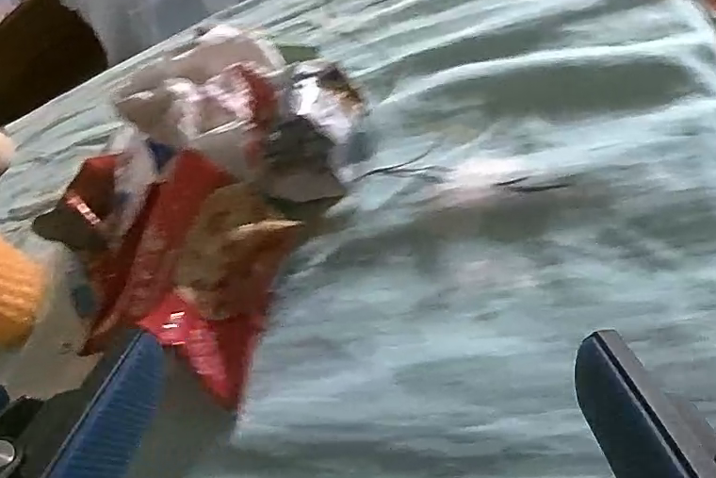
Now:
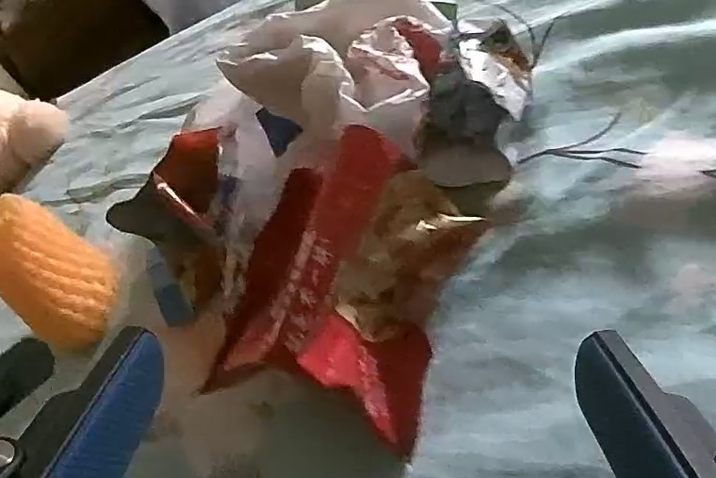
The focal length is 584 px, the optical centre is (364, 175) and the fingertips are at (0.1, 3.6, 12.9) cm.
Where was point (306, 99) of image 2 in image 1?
[165, 130]
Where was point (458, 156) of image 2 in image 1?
[303, 177]
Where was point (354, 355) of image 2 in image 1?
[195, 329]
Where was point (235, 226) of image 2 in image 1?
[120, 231]
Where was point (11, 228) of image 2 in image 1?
out of view
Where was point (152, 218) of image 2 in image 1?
[72, 230]
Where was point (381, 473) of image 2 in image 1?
[218, 427]
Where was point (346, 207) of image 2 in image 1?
[174, 210]
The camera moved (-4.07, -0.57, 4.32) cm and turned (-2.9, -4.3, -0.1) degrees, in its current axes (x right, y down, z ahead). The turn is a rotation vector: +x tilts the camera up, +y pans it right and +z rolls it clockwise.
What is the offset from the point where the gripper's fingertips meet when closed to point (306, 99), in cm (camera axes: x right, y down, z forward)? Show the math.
In image 1: (165, 130)
Lens distortion: too large to triangulate
Depth by eye ≈ 17.2 cm
Right of the camera = (x − centre x) × depth / focal length = (306 − 364) × 17.2 / 584 = -1.7 cm
Down from the camera = (y − centre y) × depth / focal length = (99 − 175) × 17.2 / 584 = -2.2 cm
From the fingertips = (right, down, depth) − fingertips = (-1.7, -2.2, 17.2) − (0.1, 3.6, 12.9) = (-1.8, -5.8, 4.3) cm
Between the fingers? no
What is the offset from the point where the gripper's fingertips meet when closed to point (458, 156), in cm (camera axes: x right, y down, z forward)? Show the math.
In image 1: (303, 177)
Lens distortion: small
Without the rotation = (303, 177) rotated by (2.9, 4.3, 0.1) degrees = (347, 147)
Shift in x = 347 − 458 = -111 px
Pixels from centre = 347 − 364 = -17 px
Depth = (focal length × move right − pixels from centre × move ahead) / shift = (584 × (-4.07) − (-17) × 4.32) / (-111) = (-2376.88 − (-73.44)) / (-111) = -2303.44 / (-111) = 20.8 cm
Right of the camera = (x − centre x) × depth / focal length = (458 − 364) × 20.8 / 584 = 3.3 cm
Down from the camera = (y − centre y) × depth / focal length = (156 − 175) × 20.8 / 584 = -0.7 cm
From the fingertips = (right, down, depth) − fingertips = (3.3, -0.7, 20.8) − (0.1, 3.6, 12.9) = (3.2, -4.3, 7.9) cm
Between the fingers? no
